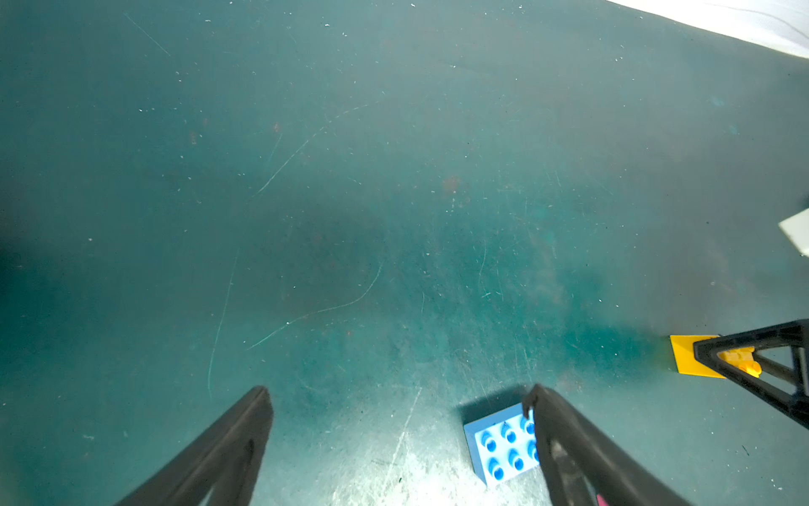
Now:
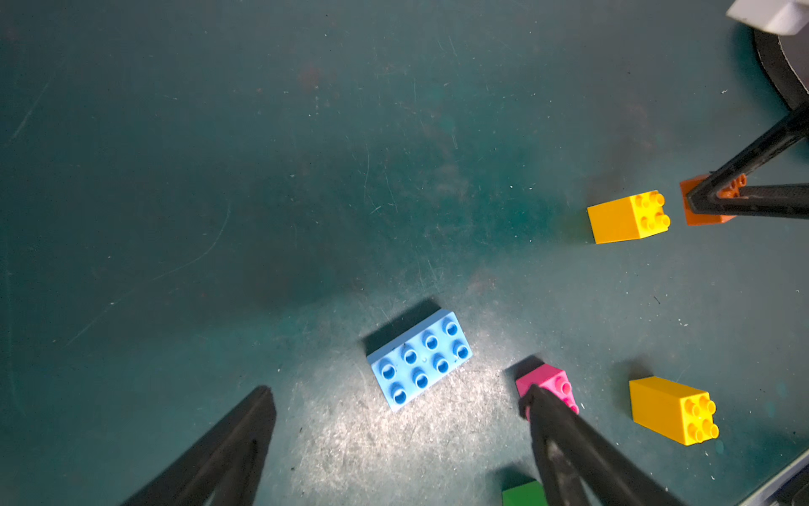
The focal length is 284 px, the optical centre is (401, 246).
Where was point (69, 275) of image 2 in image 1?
[265, 294]
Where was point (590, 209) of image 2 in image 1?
[673, 338]
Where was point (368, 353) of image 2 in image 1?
[465, 422]
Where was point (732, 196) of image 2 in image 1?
moved
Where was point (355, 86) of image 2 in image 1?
[482, 196]
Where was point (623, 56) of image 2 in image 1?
[701, 209]
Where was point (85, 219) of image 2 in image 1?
[285, 255]
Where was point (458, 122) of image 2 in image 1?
[558, 238]
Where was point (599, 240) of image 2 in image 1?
[682, 370]
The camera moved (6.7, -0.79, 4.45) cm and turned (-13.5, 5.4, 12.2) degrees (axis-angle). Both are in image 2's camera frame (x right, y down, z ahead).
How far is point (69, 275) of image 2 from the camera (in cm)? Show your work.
Same point in image 1: (265, 294)
Lens distortion: small
With the camera's turn undone = (265, 294) rotated by (13.5, -5.4, -12.2) degrees = (241, 259)
Shift in x = 241 − 69 = 172 px
Pixels from centre = 241 − 401 = -160 px
Depth = (focal length × move right − pixels from centre × move ahead) / shift = (284 × 6.7 − (-160) × 4.45) / 172 = (1902.8 − (-712)) / 172 = 2614.8 / 172 = 15.2 cm
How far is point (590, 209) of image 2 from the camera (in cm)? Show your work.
Same point in image 1: (673, 338)
Lens distortion: small
With the camera's turn undone = (673, 338) rotated by (13.5, -5.4, -12.2) degrees = (626, 214)
Shift in x = 626 − 590 = 36 px
Pixels from centre = 626 − 401 = 225 px
Depth = (focal length × move right − pixels from centre × move ahead) / shift = (284 × 6.7 − 225 × 4.45) / 36 = (1902.8 − 1001.25) / 36 = 901.55 / 36 = 25.0 cm
